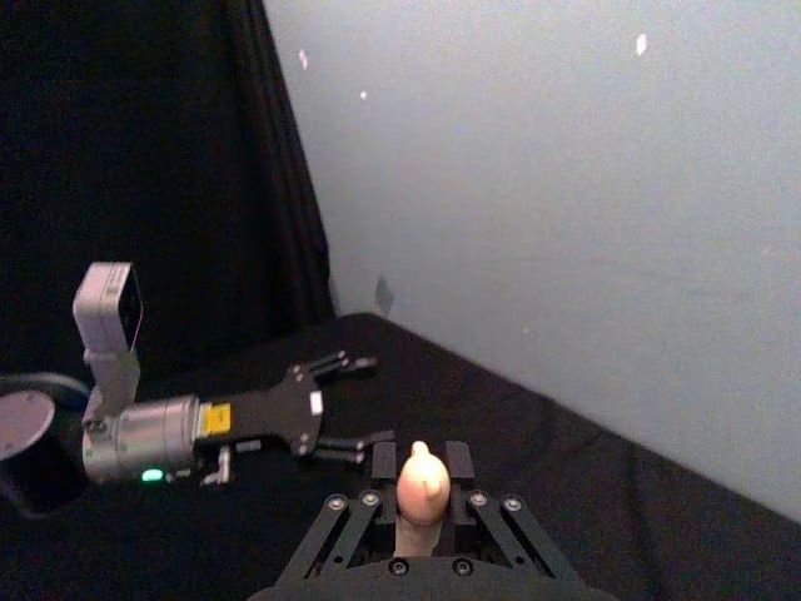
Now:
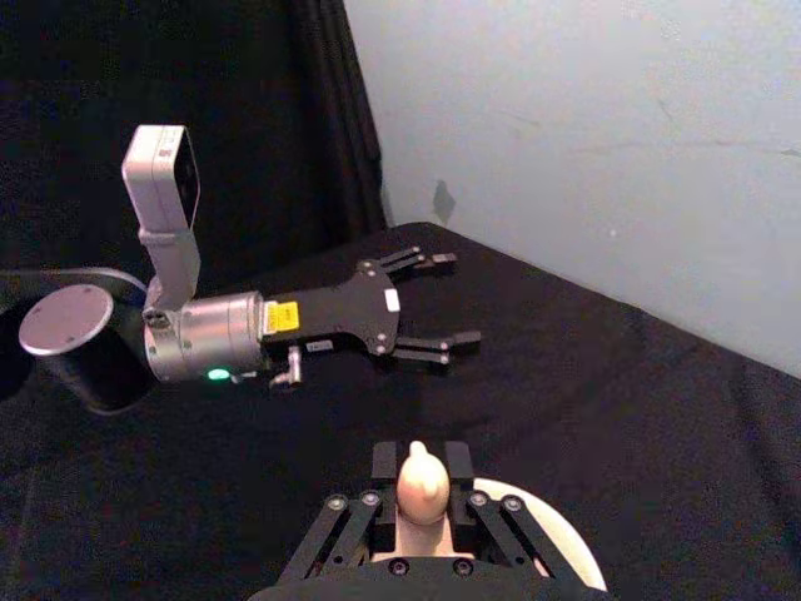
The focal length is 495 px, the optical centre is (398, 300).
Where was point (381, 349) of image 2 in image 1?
[303, 450]
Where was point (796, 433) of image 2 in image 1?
[673, 517]
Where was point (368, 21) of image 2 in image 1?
[316, 134]
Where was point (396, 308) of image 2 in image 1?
[319, 410]
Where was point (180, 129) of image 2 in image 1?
[127, 269]
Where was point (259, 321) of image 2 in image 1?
[193, 423]
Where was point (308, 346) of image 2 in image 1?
[238, 446]
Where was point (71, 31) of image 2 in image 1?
[36, 137]
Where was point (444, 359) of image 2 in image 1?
[359, 459]
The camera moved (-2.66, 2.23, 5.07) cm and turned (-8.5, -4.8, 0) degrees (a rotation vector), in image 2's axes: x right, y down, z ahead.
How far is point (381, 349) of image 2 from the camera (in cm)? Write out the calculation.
Same point in image 1: (303, 450)
Lens distortion: small
With the camera's turn undone = (303, 450) rotated by (8.5, 4.8, 0) degrees = (348, 371)
Shift in x = 348 - 381 = -33 px
Pixels from centre = 348 - 398 = -50 px
Depth = (focal length * move right - pixels from centre * move ahead) / shift = (495 * (-2.66) - (-50) * 5.07) / (-33) = (-1316.7 - (-253.5)) / (-33) = -1063.2 / (-33) = 32.2 cm
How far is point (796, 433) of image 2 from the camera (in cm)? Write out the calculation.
Same point in image 1: (673, 517)
Lens distortion: small
With the camera's turn undone = (673, 517) rotated by (8.5, 4.8, 0) degrees = (713, 443)
Shift in x = 713 - 796 = -83 px
Pixels from centre = 713 - 398 = 315 px
Depth = (focal length * move right - pixels from centre * move ahead) / shift = (495 * (-2.66) - 315 * 5.07) / (-83) = (-1316.7 - 1597.05) / (-83) = -2913.75 / (-83) = 35.1 cm
